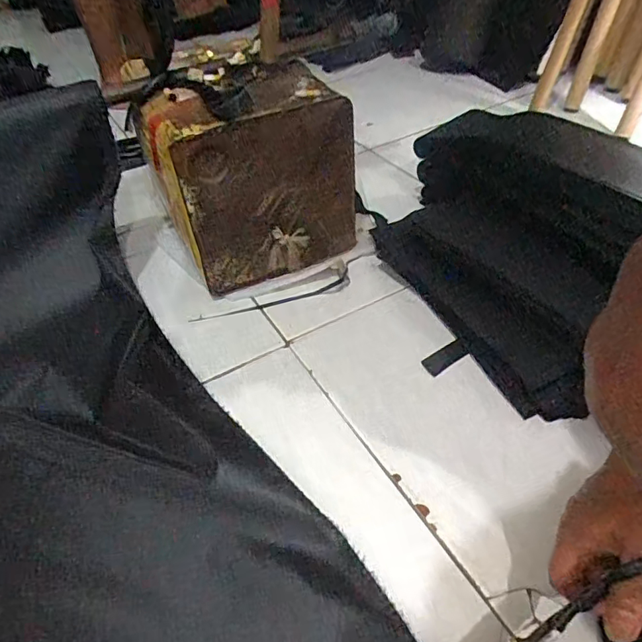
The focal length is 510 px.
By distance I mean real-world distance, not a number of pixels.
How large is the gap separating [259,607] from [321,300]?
1.274 feet

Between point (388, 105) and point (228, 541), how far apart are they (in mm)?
983

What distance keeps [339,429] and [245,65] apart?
466mm

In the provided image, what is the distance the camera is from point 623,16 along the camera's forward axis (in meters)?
1.050

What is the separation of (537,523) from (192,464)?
32.9 centimetres

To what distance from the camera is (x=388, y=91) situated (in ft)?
3.833

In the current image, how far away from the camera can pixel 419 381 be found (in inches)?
23.20

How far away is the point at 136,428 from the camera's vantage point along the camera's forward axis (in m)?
0.532

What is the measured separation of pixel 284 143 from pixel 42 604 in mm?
520

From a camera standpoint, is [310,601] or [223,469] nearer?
[310,601]

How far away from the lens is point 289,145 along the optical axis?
61.2 centimetres

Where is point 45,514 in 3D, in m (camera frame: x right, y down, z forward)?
(-0.253, 0.177, 0.466)

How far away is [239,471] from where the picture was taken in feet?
1.644

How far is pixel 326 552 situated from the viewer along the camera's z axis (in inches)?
17.46

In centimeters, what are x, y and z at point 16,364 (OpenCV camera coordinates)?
(-33.1, 4.7, 55.3)

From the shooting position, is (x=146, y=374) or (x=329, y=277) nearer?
(x=146, y=374)

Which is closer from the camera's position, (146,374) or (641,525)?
(641,525)

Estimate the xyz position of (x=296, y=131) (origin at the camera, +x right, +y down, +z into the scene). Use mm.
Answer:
(-30, -226, 605)

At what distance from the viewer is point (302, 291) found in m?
0.708

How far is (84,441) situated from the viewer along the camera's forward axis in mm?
515

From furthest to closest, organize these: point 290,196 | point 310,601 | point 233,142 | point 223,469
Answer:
point 290,196 > point 233,142 > point 223,469 > point 310,601

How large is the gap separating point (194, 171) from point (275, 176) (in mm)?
101

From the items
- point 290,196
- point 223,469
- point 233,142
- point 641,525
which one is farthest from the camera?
point 290,196
